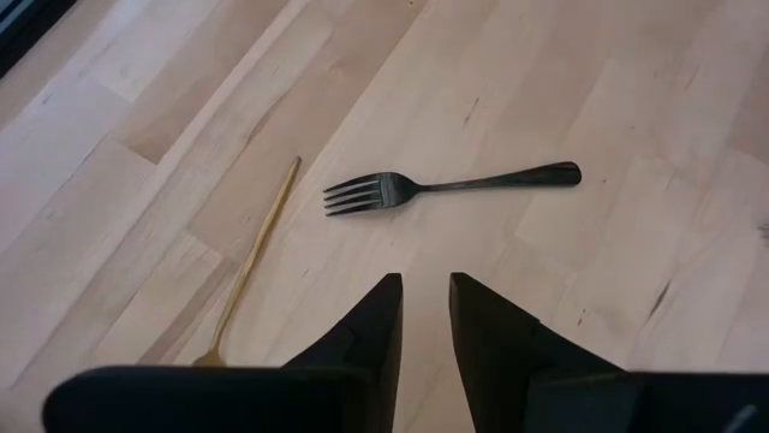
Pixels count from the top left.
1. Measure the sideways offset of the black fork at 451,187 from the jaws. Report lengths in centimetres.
right 3.2 centimeters
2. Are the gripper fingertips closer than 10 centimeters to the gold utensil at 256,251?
no
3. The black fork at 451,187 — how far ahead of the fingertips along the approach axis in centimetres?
around 15.9 centimeters
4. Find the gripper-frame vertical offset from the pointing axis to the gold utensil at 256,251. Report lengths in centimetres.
down 5.1 centimeters
